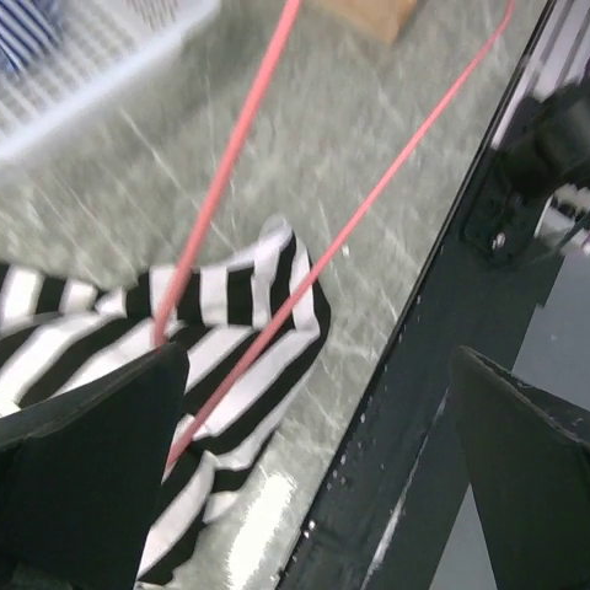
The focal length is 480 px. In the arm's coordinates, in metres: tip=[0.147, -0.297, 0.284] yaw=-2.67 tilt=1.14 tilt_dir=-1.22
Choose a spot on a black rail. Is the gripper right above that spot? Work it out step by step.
Black rail: pixel (436, 369)
Spot straight below the gripper: (255, 391)
Offset right in the picture ≈ 0.170 m
Offset up in the picture ≈ 0.027 m
Picture right, in the arm's axes = (cos(yaw), sin(yaw)) = (cos(-2.67), sin(-2.67)) = (-0.891, -0.454)
Picture up, in the arm's axes = (-sin(yaw), cos(yaw)) = (0.454, -0.891)
Move = offset right × picture right + offset up × picture up = 0.170 × (-0.891, -0.454) + 0.027 × (0.454, -0.891) = (-0.139, -0.101) m
Target = tip + move = (0.147, -0.297) + (-0.139, -0.101) = (0.008, -0.398) m
Distance to move = √((-0.139)² + (-0.101)²) = 0.172 m
Lined up (within 0.02 m)? 0.172 ≥ 0.02, so no
